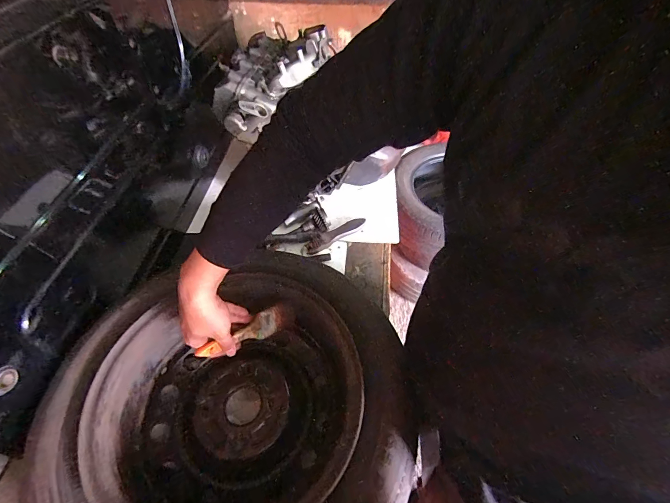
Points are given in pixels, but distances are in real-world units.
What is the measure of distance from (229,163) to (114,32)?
422 mm

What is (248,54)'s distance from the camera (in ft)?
2.865

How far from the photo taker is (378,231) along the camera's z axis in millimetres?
899

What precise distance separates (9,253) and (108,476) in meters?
0.314

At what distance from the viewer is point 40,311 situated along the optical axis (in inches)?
19.54

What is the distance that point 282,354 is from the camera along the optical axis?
0.621 metres

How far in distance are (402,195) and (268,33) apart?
0.663m

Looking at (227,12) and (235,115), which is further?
(227,12)

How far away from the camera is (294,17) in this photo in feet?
3.298

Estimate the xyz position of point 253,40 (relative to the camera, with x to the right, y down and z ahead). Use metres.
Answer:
(-0.216, -0.556, 0.904)

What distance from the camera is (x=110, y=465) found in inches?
17.63

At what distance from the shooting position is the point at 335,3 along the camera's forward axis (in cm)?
96.0

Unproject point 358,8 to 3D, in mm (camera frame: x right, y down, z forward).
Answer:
(65, -680, 957)

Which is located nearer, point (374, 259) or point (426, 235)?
point (374, 259)

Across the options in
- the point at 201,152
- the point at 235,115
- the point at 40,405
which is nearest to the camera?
the point at 40,405

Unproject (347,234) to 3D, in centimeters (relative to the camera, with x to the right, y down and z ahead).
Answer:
(3.2, -4.6, 89.3)

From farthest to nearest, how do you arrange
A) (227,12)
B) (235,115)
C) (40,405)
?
(227,12), (235,115), (40,405)

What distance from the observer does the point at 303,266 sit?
2.167ft

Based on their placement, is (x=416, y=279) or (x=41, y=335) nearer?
(x=41, y=335)

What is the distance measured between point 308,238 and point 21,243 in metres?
0.553

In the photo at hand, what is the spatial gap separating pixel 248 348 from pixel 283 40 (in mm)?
799

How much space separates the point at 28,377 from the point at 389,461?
1.684ft

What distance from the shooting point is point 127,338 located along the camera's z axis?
1.727 ft
